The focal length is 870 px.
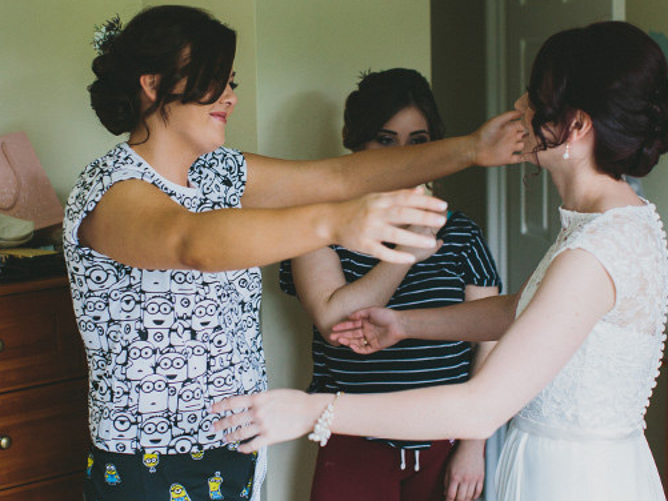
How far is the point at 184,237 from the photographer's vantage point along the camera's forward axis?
4.03 feet

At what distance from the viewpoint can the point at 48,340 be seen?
2.29 meters

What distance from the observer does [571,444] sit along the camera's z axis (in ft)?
5.02

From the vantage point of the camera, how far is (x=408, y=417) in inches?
50.4

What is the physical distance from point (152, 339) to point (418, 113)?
2.93 feet

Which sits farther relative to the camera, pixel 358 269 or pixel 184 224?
pixel 358 269

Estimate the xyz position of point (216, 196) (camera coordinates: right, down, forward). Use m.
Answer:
(-0.23, -0.11, 1.74)

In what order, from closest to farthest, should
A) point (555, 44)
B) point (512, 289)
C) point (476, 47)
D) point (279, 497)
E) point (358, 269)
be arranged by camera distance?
point (555, 44), point (358, 269), point (279, 497), point (512, 289), point (476, 47)

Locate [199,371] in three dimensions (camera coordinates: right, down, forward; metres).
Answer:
(-0.25, 0.22, 1.60)

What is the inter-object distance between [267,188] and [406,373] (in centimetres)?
51

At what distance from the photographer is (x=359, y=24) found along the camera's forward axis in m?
2.52

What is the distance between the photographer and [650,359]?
150 centimetres

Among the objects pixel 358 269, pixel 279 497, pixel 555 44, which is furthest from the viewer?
pixel 279 497

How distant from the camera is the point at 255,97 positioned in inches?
90.7

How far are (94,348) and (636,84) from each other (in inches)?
41.1

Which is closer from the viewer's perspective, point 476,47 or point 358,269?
point 358,269

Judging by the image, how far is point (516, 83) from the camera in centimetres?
331

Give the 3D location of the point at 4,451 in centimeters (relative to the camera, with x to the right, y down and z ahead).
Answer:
(-84, 51, 223)

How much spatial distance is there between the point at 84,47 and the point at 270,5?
32.2 inches

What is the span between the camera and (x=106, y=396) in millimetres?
1602

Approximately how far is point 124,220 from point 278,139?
1.02 meters

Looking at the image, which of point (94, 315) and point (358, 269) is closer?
point (94, 315)

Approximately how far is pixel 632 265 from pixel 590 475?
0.39m
